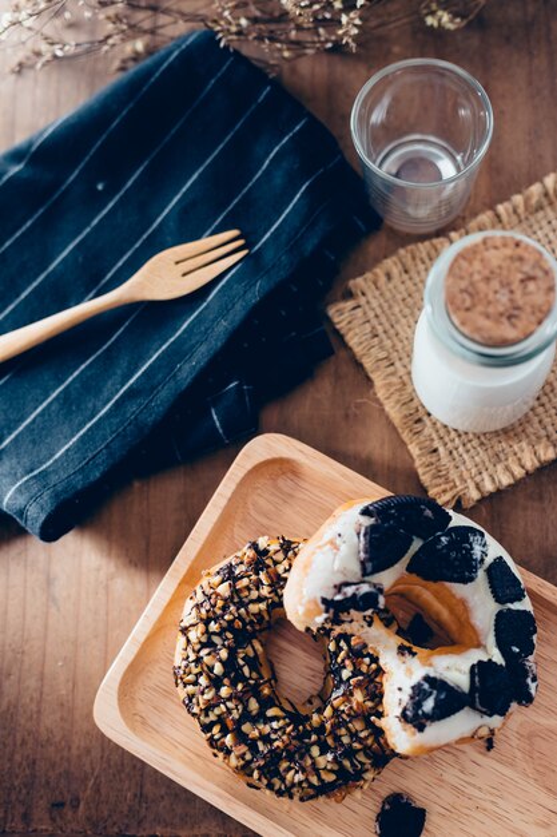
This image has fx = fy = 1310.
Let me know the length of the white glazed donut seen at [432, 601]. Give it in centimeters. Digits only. 9.0
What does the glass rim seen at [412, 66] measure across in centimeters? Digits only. 5.4
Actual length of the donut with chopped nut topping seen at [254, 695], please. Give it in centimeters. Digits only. 9.1
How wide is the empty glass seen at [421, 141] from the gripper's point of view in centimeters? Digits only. 5.3
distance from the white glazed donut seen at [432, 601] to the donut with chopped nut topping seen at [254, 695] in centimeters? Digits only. 7.1
